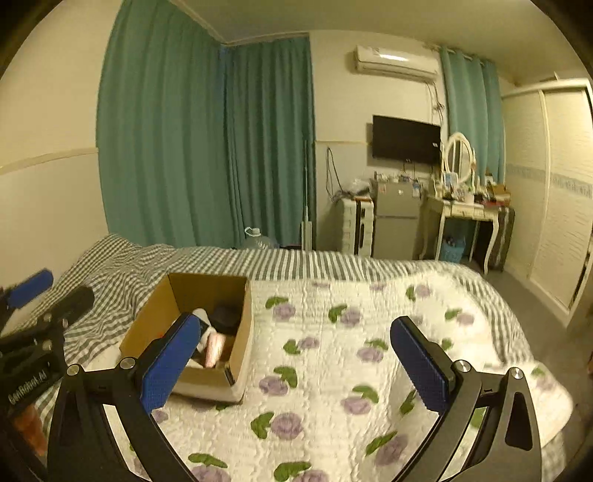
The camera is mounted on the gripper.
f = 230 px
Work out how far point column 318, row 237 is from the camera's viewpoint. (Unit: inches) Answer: Approx. 95.7 inches
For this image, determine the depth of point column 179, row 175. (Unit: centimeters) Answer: Approx. 144.7 centimeters
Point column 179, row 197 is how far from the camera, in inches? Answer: Approx. 58.4 inches
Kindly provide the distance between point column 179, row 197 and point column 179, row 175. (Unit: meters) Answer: Approx. 0.162 meters
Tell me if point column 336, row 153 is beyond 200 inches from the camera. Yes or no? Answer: No
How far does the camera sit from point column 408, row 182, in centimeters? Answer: Approx. 174.0 centimeters
